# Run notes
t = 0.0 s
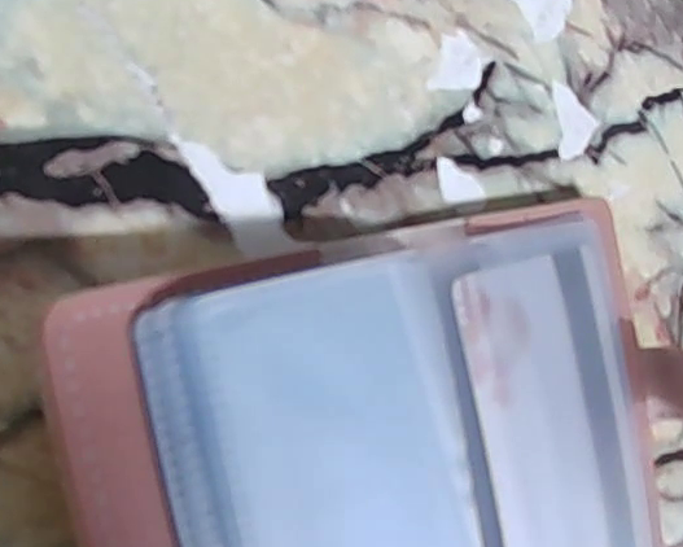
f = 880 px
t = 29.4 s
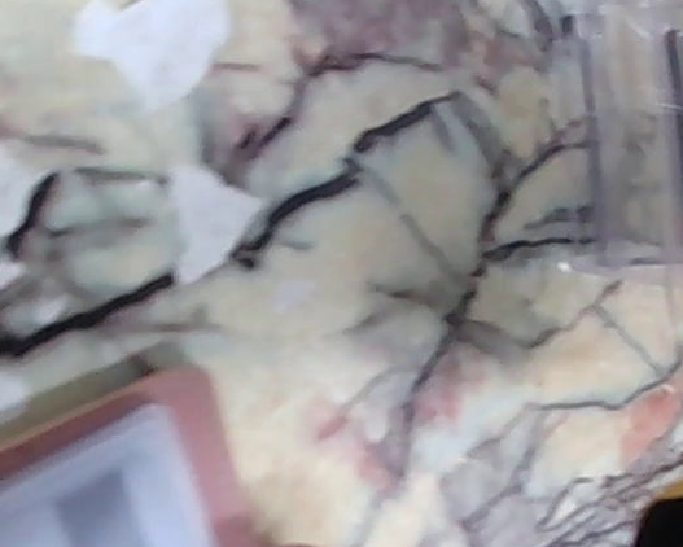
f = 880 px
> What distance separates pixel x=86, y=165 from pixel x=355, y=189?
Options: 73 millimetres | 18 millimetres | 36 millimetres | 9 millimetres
73 millimetres
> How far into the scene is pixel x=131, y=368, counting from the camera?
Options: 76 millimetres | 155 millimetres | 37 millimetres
155 millimetres
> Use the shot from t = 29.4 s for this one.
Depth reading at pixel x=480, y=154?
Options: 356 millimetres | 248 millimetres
248 millimetres
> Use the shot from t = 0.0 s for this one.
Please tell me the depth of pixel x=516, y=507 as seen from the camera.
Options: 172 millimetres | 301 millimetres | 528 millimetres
172 millimetres
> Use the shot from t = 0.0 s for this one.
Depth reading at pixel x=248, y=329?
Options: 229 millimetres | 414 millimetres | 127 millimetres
127 millimetres
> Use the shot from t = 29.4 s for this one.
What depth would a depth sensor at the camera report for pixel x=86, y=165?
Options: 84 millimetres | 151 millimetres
151 millimetres
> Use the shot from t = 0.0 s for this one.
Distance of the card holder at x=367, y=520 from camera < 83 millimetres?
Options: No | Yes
No
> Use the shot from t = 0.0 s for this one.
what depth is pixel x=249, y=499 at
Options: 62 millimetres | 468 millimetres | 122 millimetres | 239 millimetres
122 millimetres
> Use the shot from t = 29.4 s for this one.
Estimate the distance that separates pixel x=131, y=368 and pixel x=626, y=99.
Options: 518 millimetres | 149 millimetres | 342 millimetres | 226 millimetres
226 millimetres
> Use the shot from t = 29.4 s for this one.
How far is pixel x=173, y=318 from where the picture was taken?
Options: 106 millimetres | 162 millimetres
162 millimetres
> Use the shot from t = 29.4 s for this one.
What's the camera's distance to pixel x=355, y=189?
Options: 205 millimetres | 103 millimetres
205 millimetres
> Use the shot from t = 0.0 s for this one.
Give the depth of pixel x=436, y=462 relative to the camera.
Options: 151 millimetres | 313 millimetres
151 millimetres
